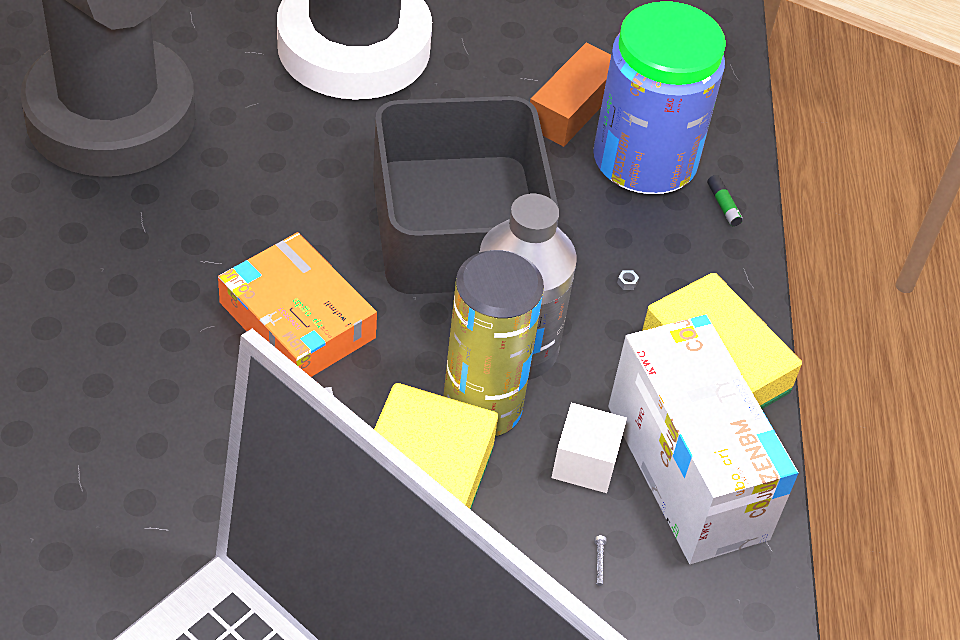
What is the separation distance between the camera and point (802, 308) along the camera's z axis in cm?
239.9

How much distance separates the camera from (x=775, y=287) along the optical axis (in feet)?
3.833

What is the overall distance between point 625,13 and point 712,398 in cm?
45.4

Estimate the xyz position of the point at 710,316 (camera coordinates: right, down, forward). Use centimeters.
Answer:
(15.6, -0.2, 110.1)

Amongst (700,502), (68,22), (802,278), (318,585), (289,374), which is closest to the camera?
(289,374)

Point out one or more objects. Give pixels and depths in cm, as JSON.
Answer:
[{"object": "jar", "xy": [659, 97], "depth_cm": 113.2}, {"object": "box", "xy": [298, 304], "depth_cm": 108.5}]

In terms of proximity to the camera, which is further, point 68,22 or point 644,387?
point 68,22

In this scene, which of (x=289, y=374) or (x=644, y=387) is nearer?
(x=289, y=374)

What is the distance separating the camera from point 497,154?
122.0cm

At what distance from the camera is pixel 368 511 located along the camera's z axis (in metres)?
0.843

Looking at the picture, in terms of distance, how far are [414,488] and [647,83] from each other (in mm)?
435

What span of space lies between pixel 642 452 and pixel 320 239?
0.932 feet

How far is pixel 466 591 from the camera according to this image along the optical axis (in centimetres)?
81.5

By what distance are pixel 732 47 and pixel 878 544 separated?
1028 mm

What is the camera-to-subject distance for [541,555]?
101.4 cm

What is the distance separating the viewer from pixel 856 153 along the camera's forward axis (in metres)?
2.612

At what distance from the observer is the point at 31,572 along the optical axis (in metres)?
0.978

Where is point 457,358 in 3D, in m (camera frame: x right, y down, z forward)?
(-0.014, 0.024, 1.012)
